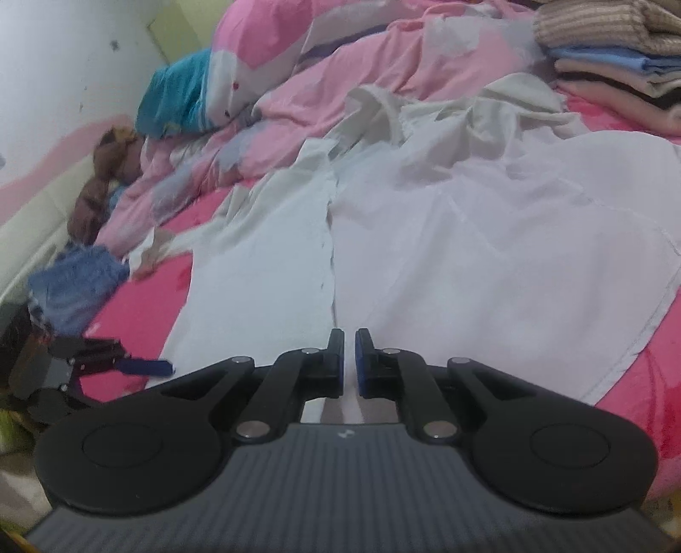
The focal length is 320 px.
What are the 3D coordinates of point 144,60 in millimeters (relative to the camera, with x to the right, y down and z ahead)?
(-1452, -1507, 1565)

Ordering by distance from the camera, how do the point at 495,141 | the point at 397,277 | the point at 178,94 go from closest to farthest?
the point at 397,277, the point at 495,141, the point at 178,94

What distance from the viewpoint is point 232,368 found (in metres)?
0.08

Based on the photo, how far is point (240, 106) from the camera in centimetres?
71.9

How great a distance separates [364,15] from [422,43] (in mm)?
162

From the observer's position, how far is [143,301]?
0.48 m

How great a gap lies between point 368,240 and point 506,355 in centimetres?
18.2

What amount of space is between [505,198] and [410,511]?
0.917ft

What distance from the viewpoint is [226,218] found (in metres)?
0.49

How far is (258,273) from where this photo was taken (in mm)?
359

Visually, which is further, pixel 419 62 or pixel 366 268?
pixel 419 62

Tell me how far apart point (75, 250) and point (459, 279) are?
0.91 m

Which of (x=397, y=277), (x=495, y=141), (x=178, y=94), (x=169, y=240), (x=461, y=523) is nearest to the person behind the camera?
(x=461, y=523)

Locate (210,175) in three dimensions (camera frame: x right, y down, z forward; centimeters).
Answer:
(-36.1, -24.9, 76.4)

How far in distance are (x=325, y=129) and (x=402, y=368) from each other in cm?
53.0

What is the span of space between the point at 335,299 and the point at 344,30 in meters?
0.59

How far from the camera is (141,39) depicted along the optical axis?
1.52 m

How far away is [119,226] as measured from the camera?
750 mm

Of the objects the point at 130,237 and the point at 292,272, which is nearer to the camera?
the point at 292,272

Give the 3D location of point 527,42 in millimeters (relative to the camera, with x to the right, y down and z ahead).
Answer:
(312, -395, 380)

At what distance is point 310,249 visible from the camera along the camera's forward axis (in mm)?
346

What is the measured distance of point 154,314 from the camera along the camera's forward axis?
42.4cm

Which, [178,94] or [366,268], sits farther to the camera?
[178,94]
